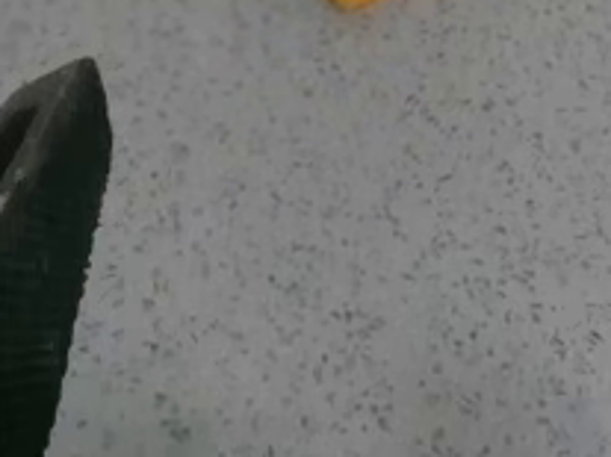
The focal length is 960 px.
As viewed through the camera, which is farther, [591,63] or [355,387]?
[591,63]

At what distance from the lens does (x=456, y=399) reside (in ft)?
0.95

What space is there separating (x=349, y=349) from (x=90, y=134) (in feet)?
0.65

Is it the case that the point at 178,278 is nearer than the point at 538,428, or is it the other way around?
the point at 538,428

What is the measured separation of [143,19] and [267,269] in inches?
5.92

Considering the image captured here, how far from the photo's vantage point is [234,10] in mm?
413

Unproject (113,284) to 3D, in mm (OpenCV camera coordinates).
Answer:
(-63, 18, 328)

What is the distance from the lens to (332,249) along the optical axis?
327 mm

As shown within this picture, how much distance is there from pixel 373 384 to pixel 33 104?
0.20 meters

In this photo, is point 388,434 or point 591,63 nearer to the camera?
point 388,434

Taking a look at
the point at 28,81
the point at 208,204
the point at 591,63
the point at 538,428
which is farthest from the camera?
the point at 28,81

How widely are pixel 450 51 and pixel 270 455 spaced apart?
7.20 inches

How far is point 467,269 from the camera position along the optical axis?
12.44 inches

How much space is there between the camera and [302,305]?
1.032 feet

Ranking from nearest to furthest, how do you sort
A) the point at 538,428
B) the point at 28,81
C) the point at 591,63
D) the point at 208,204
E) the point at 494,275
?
the point at 538,428 < the point at 494,275 < the point at 208,204 < the point at 591,63 < the point at 28,81

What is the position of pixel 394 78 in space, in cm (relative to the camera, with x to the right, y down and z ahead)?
(3.6, -6.1, 37.7)

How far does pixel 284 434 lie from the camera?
28.7 centimetres

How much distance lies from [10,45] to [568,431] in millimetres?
278

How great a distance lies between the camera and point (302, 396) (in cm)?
29.5

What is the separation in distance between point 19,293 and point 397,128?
276 millimetres

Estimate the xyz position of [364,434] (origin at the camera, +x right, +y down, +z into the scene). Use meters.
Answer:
(0.018, 0.059, 0.284)

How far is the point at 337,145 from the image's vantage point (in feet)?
1.17

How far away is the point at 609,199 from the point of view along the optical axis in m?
0.33
